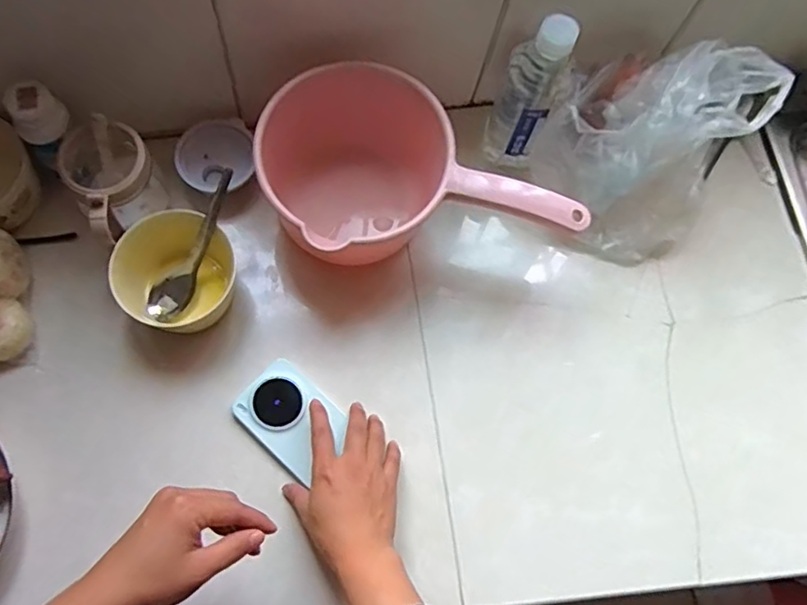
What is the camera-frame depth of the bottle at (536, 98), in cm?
53.4
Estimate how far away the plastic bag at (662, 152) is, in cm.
53.3
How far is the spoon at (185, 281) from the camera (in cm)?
53.0
